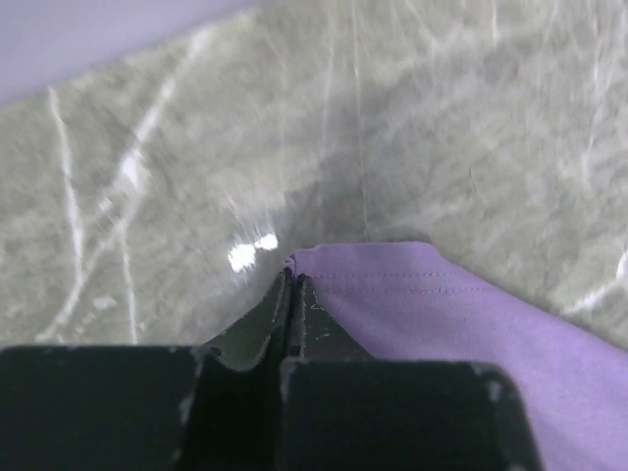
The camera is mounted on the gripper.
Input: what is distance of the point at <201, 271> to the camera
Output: 15.7 cm.
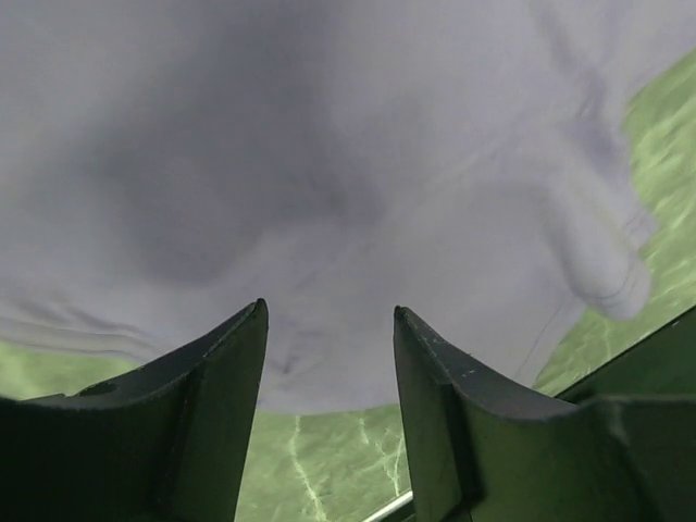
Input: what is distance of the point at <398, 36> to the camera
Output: 15.3 cm.
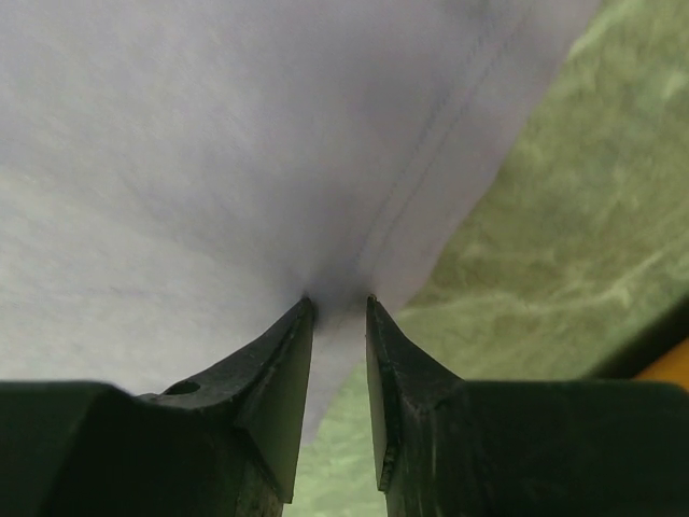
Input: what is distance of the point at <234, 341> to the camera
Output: 15.6 cm.
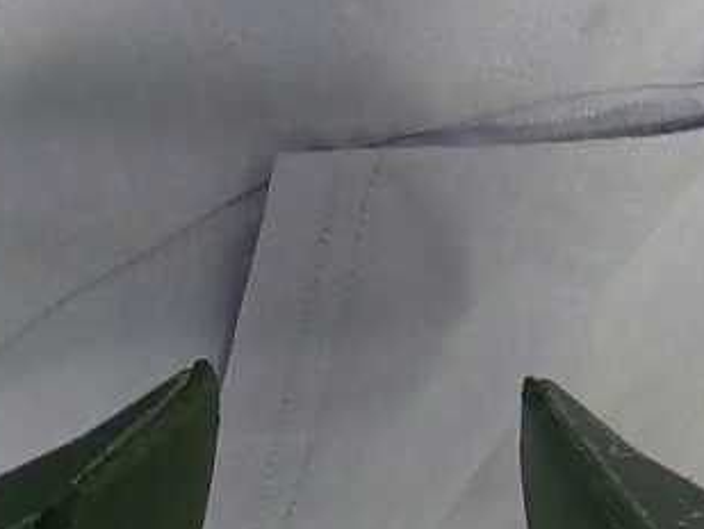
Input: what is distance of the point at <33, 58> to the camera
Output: 16.0 cm.
